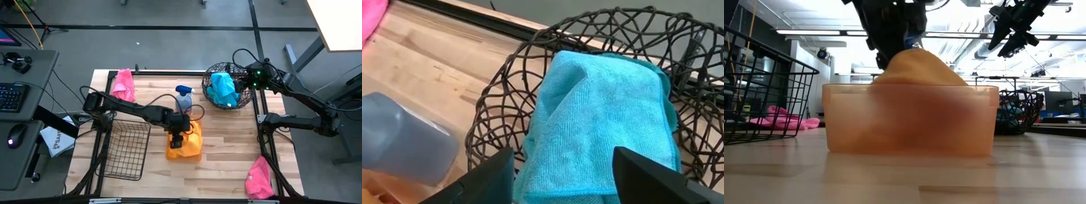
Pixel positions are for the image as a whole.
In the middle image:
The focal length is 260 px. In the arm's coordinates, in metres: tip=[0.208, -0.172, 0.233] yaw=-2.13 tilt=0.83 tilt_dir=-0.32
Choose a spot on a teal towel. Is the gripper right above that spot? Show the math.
Teal towel: pixel (602, 121)
Going straight down, the gripper lands at: (595, 199)
Offset right in the picture ~ 0.014 m
Offset up in the picture ~ 0.070 m
Picture right, in the arm's axes = (cos(yaw), sin(yaw)) = (cos(-2.13), sin(-2.13)) = (-0.531, -0.848)
Picture up, in the arm's axes = (-sin(yaw), cos(yaw)) = (0.848, -0.531)
Move = offset right * picture right + offset up * picture up = 0.014 * (-0.531, -0.848) + 0.070 * (0.848, -0.531) = (0.052, -0.049) m
Target = tip + move = (0.208, -0.172) + (0.052, -0.049) = (0.260, -0.221) m
Length of the move = sqrt(0.052**2 + (-0.049)**2) = 0.071 m
Lined up (within 0.02 m)? 0.071 >= 0.02, so no
